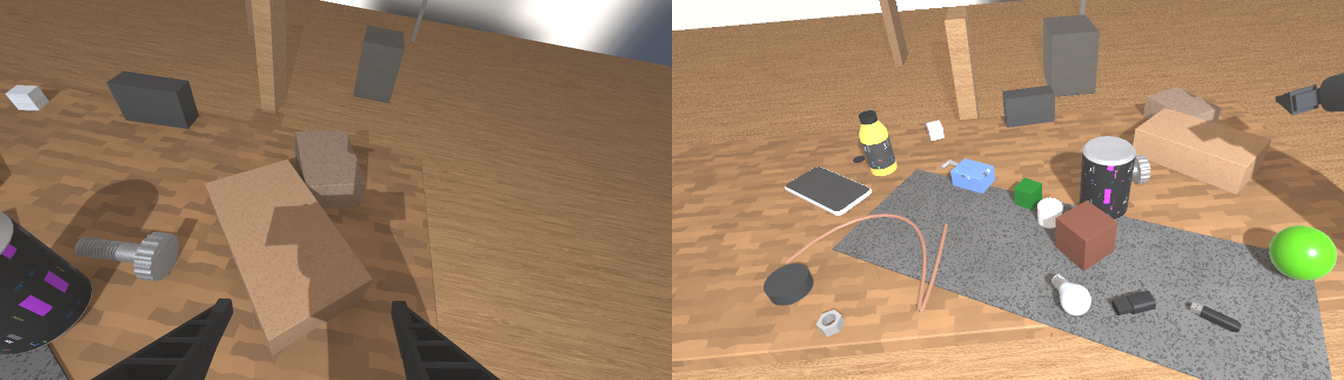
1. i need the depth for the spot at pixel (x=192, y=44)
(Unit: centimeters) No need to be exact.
225cm
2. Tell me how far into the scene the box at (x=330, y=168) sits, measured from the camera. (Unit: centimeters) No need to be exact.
36cm
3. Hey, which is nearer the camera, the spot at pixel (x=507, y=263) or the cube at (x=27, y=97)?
the cube at (x=27, y=97)
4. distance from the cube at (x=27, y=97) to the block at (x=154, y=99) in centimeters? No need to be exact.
21cm
